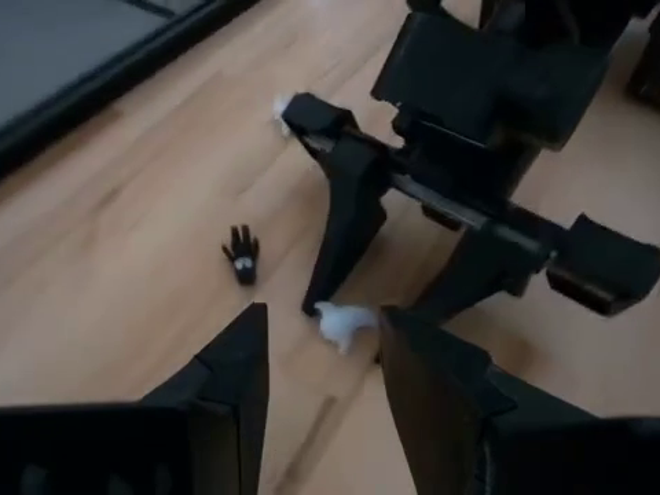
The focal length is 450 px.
**Given the surface at (197, 327) and the surface at (393, 322), return the one farther from the camera.**
the surface at (197, 327)

**Given the surface at (594, 189) and the surface at (62, 311), return the one farther from the camera.**
the surface at (594, 189)

**Given the surface at (28, 282) and the surface at (299, 447), return the one farther from the camera.**
the surface at (28, 282)

**Say whether the surface at (117, 242) is located less than 30cm from the camera that shot this. Reply YES or NO.**
YES

**Based on this photo, what's the distance between the surface at (117, 242) and the surface at (299, 447)?**
15.0cm

